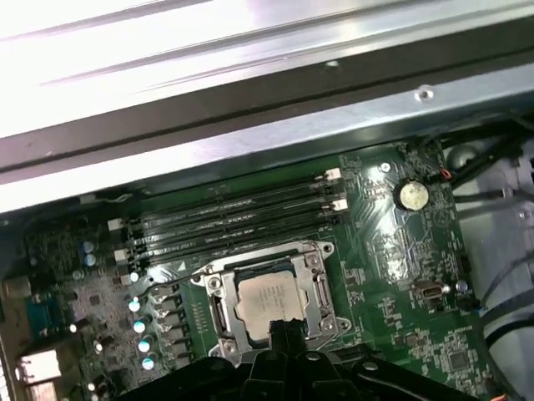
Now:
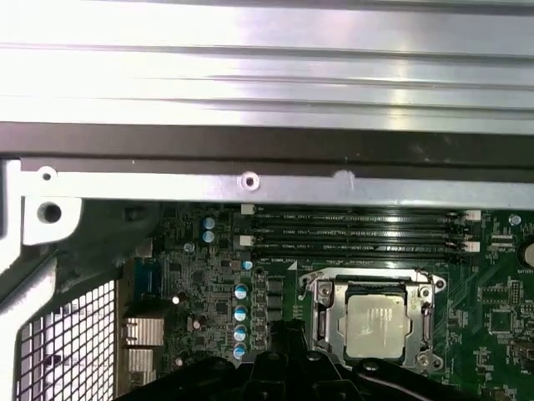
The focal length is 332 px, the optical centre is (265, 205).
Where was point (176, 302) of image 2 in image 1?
[74, 329]
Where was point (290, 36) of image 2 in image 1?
[129, 48]
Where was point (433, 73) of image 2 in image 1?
[276, 46]
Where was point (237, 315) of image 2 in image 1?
[136, 327]
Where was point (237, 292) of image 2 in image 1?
[130, 306]
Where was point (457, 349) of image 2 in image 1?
[362, 307]
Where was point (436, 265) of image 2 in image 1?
[320, 230]
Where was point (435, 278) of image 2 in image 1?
[322, 244]
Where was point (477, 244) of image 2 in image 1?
[346, 199]
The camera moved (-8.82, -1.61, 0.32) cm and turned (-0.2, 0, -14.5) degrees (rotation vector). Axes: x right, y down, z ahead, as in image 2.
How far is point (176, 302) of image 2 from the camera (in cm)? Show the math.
Same point in image 1: (74, 329)
Lens distortion: small
With the camera's turn undone = (74, 329) rotated by (0.2, 0, 14.5) degrees = (49, 276)
Parallax in x = 49 - 176 = -127 px
Pixels from centre = 49 - 265 = -216 px
Depth = (focal length · move right - pixels from centre · move ahead) / parallax = (332 · (-8.82) - (-216) · 0.32) / (-127) = (-2928.24 - (-69.12)) / (-127) = -2859.12 / (-127) = 22.5 cm
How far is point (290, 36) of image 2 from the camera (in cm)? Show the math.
Same point in image 1: (129, 48)
Lens distortion: small
With the camera's turn undone = (129, 48) rotated by (0.2, 0, 14.5) degrees = (173, 17)
Parallax in x = 173 - 290 = -117 px
Pixels from centre = 173 - 265 = -92 px
Depth = (focal length · move right - pixels from centre · move ahead) / parallax = (332 · (-8.82) - (-92) · 0.32) / (-117) = (-2928.24 - (-29.44)) / (-117) = -2898.8 / (-117) = 24.8 cm
